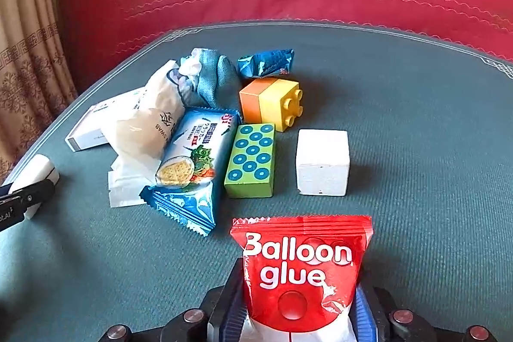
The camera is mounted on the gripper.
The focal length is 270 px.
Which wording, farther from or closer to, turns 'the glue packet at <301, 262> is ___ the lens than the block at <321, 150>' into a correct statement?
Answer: closer to
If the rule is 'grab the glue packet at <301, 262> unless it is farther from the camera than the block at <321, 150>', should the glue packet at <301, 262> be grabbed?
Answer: yes
